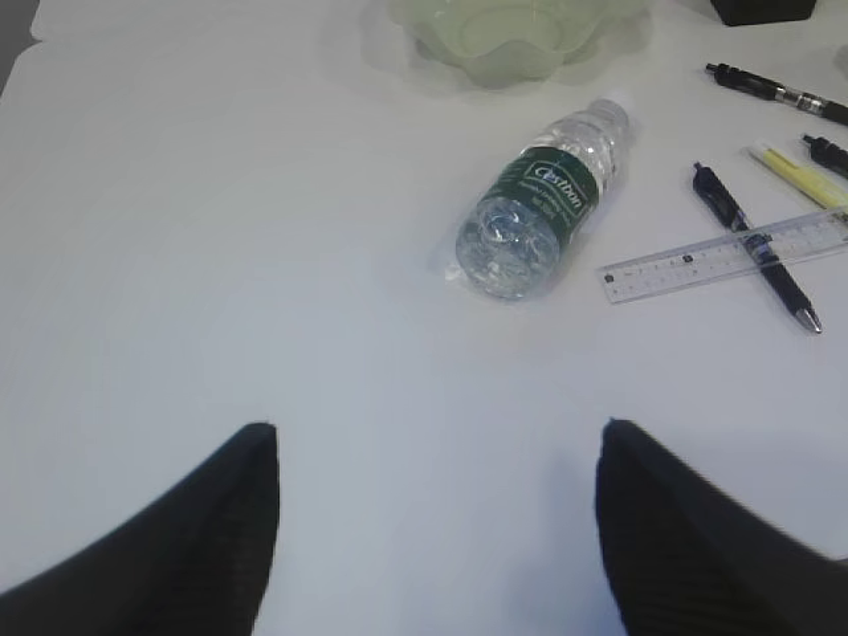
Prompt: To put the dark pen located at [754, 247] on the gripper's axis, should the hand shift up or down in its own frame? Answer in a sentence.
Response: To aim directly at the dark pen located at [754, 247], the end effector must shift, in its own frame, down.

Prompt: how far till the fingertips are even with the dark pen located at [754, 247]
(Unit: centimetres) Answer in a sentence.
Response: In the pointing direction, the distance still to close between the jaws and the dark pen located at [754, 247] is 29.8 cm.

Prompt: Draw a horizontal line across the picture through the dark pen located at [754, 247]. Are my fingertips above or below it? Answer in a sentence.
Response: The fingertips appear below the dark pen located at [754, 247] in the picture.

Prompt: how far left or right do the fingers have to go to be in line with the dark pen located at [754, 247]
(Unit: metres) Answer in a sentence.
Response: The horizontal offset in the image from the tool tip to the dark pen located at [754, 247] is 0.203 m right.

